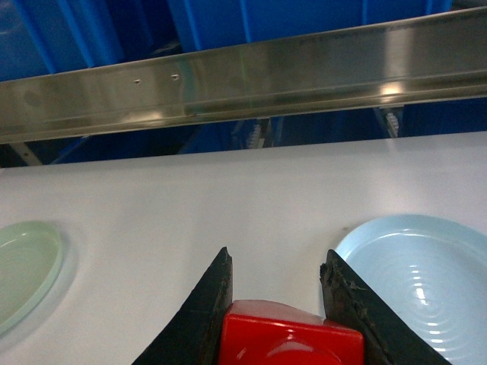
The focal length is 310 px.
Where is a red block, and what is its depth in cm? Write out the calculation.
Pixel: (264, 332)
Edge pixels: (222, 332), (359, 332)
Span in pixels = 359 − 222 = 137 px
Real span ≈ 3.2 cm
Depth = focal length × real span / span in pixels = 310 × 3.2 / 137 = 7.2 cm
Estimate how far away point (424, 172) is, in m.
0.411
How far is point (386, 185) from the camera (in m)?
0.405
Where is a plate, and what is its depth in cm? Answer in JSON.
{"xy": [423, 262], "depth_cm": 31.3}
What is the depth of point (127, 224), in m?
0.443
